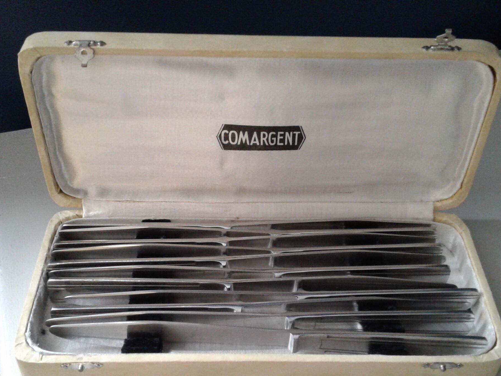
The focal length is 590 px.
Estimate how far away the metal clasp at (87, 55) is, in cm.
31.4
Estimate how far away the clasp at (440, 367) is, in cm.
31.2
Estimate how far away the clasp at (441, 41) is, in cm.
31.3
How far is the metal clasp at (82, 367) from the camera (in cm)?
30.8
